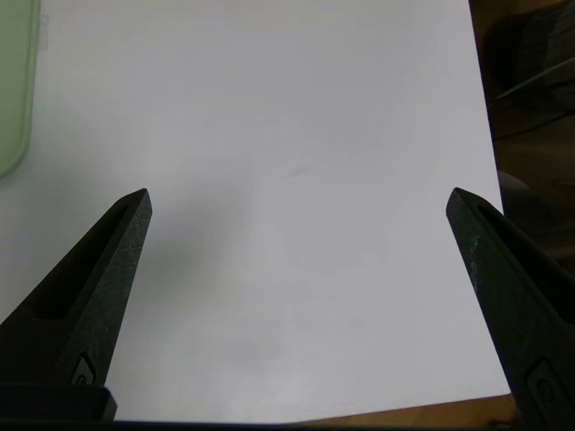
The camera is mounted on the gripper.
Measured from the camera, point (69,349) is 6.6 centimetres away.
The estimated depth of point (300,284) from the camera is 30.2 centimetres.
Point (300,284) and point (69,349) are 24.3 centimetres apart.
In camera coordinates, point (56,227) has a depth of 25.8 centimetres.
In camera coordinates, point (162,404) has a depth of 25.6 centimetres.
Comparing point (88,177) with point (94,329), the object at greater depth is point (88,177).
